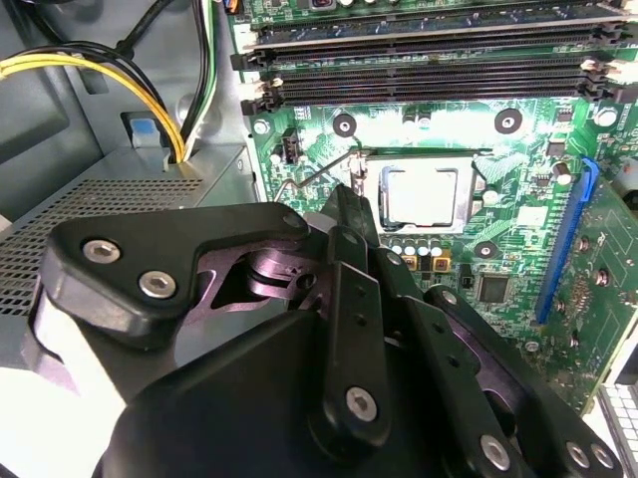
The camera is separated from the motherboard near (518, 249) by 0.22 metres.
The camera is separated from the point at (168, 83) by 0.21 metres.
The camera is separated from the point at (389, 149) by 0.20 metres.
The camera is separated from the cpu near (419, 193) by 0.20 metres.
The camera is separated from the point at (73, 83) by 0.22 metres.
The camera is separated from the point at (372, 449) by 0.06 metres.
